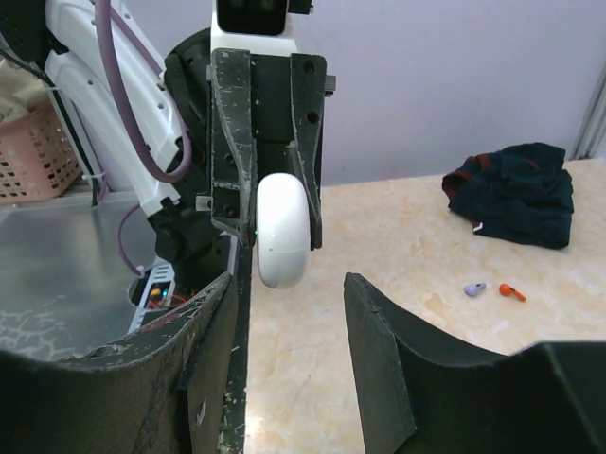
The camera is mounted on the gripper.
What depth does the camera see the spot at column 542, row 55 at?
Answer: The spot at column 542, row 55 sits about 681 mm away.
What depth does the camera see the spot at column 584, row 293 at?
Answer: The spot at column 584, row 293 sits about 472 mm away.
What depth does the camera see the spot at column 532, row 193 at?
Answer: The spot at column 532, row 193 sits about 572 mm away.
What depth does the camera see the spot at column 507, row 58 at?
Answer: The spot at column 507, row 58 sits about 679 mm away.
